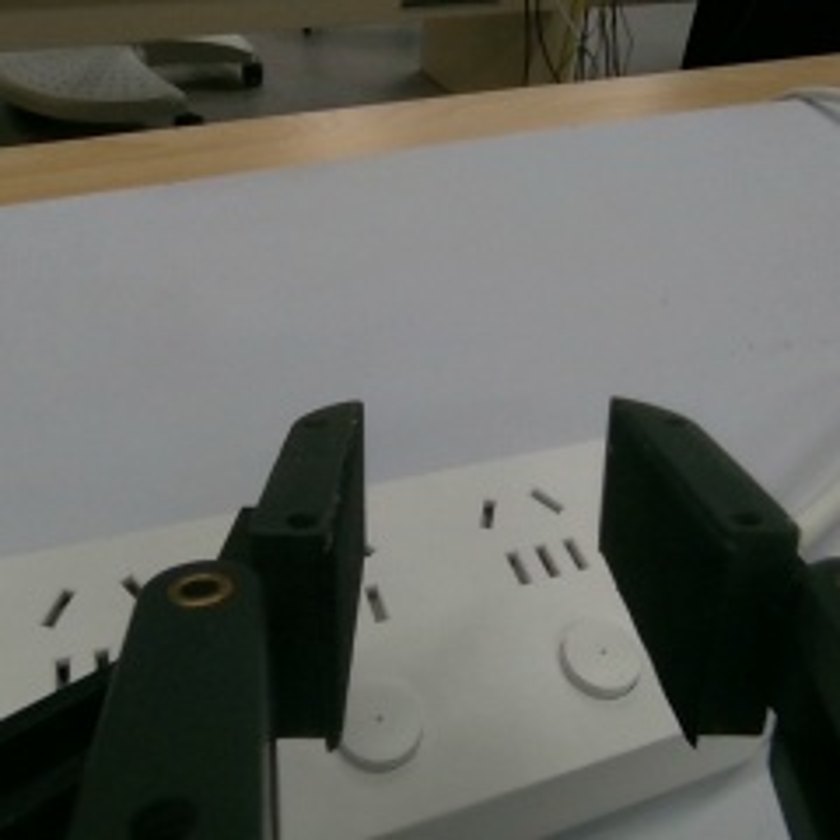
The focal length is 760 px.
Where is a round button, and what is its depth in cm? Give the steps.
Position in the image: (600, 649)
Endpoints: (600, 621), (600, 698)
Size in pixels = 698 - 621 = 77 px
Actual size ≈ 1.4 cm
Distance from the camera = focal length * actual size / size in pixels = 760 * 1.4 / 77 = 13.8 cm
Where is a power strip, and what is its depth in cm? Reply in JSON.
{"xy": [512, 733], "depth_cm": 12.6}
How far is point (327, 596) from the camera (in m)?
0.077
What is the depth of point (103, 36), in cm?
117.5
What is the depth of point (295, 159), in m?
0.368
